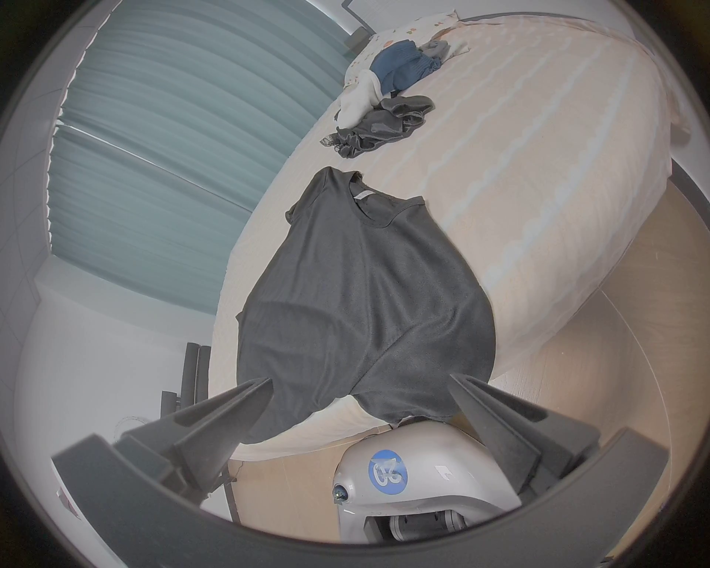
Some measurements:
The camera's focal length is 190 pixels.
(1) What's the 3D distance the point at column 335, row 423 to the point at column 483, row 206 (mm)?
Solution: Approximately 328 mm.
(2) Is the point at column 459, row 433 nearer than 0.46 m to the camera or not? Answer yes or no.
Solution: yes
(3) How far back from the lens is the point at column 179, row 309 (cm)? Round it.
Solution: It's about 196 cm away.
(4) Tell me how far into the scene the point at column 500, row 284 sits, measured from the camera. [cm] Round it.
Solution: Depth: 14 cm.
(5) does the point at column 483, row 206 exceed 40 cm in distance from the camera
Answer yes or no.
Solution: no
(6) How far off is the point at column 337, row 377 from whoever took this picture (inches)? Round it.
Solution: 9 in.
